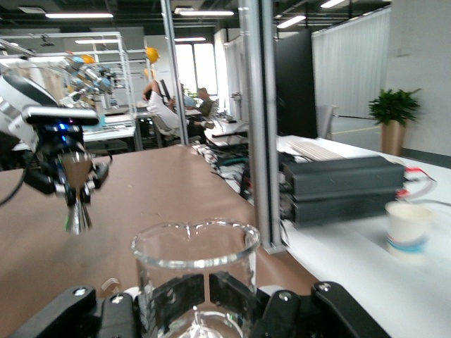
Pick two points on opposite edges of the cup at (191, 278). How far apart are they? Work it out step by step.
Physical size: about 4.7 cm
Opposite edges: (139, 278), (255, 278)
Size in the image = 255 - 139 = 116 px
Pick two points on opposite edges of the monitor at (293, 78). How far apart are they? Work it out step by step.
Physical size: about 31.1 cm
Opposite edges: (291, 36), (297, 135)
Size in the image = sqrt((297 - 291)^2 + (135 - 36)^2) = 99 px
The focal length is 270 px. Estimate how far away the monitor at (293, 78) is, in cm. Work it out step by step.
Depth = focal length * physical size / size in the image = 270 * 31.1 / 99 = 84.8 cm
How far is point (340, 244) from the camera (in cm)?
53.5
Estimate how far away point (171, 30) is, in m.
1.416
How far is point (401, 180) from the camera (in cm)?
59.1
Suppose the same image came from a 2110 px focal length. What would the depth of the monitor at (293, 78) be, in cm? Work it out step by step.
Depth = focal length * physical size / size in the image = 2110 * 31.1 / 99 = 662.8 cm
